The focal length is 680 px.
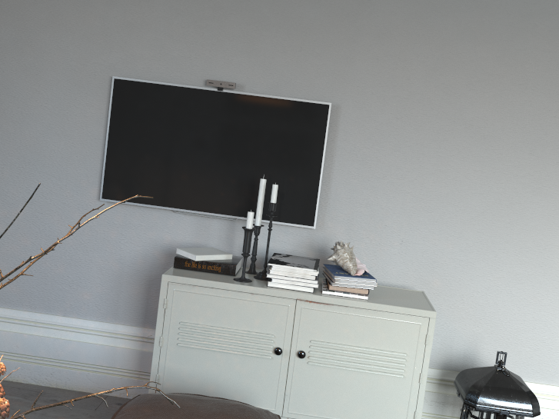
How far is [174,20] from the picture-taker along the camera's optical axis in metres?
3.27

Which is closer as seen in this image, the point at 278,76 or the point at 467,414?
the point at 467,414

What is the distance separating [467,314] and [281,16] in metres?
1.70

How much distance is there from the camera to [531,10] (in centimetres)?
314

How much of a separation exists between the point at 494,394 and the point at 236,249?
4.43ft

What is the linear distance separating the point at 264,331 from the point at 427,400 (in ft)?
3.29

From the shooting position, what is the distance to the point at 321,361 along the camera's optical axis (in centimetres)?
286

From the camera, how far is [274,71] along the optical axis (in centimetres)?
326

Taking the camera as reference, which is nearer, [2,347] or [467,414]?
[467,414]

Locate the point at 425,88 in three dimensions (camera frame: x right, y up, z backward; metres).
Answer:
(0.69, 0.57, -3.21)

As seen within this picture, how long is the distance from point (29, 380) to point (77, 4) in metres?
1.88

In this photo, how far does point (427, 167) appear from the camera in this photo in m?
3.25

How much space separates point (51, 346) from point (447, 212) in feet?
6.76

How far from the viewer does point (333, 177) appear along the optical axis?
3291 mm

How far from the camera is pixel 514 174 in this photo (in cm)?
323

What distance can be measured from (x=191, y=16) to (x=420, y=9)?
1096 mm

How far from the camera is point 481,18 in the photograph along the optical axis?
3.16 m

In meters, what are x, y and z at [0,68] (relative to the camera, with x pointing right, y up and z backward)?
(-1.37, 0.69, -3.36)

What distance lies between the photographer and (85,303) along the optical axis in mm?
3448

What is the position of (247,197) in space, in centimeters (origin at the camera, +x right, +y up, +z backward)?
(-15, 6, -329)

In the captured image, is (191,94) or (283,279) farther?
(191,94)
